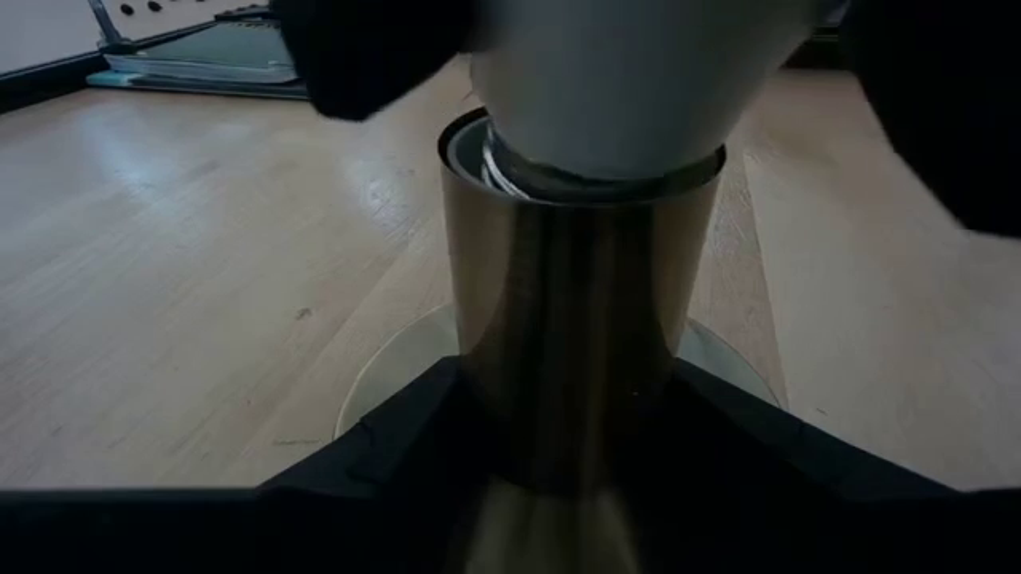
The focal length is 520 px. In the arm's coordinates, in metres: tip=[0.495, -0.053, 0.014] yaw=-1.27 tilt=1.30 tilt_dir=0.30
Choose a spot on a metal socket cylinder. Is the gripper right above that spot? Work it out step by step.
Metal socket cylinder: pixel (575, 303)
Going straight down, the gripper lands at: (556, 449)
Gap right in the image ≈ -0.001 m
Gap up in the image ≈ -0.022 m (measured parallel to the ground, though from here the point appears above the landing spot)
Image right, in the arm's axes = (cos(yaw), sin(yaw)) = (cos(-1.27), sin(-1.27)) = (0.296, -0.955)
Image up, in the arm's axes = (-sin(yaw), cos(yaw)) = (0.955, 0.296)
Move = gap right × image right + gap up × image up = -0.001 × (0.296, -0.955) + (-0.022) × (0.955, 0.296) = (-0.021, -0.006) m
New position = tip + move = (0.495, -0.053) + (-0.021, -0.006) = (0.474, -0.059) m
Length of the move = √((-0.021)² + (-0.006)²) = 0.022 m
Lined up (within 0.02 m)? 0.022 ≥ 0.02, so no
